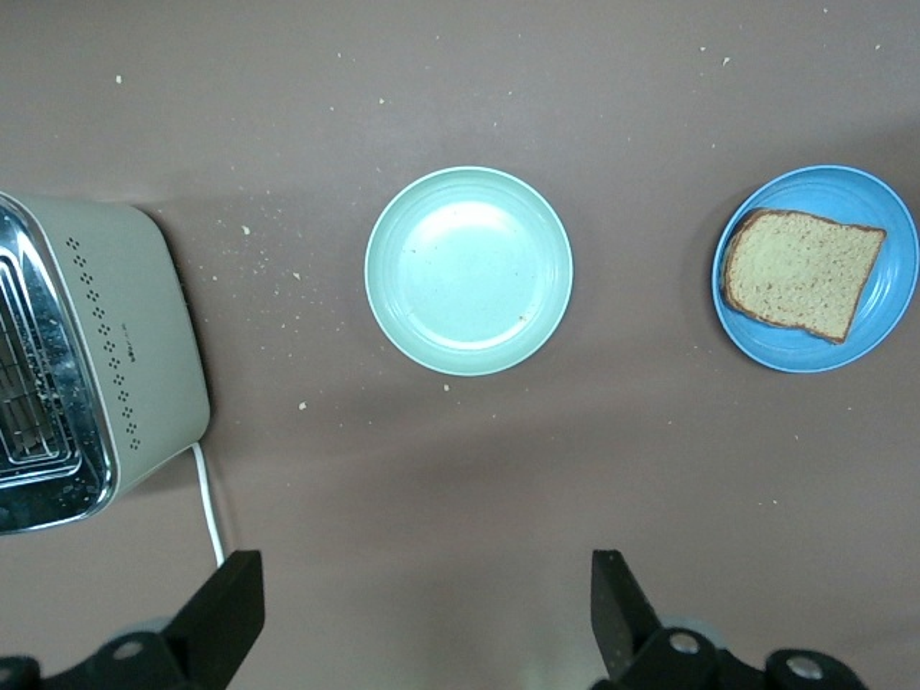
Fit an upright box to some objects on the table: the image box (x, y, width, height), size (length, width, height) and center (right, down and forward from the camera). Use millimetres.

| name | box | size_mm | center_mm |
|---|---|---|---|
| blue plate | [365, 167, 207, 208] | [193, 193, 16] | [9, -70, 545] |

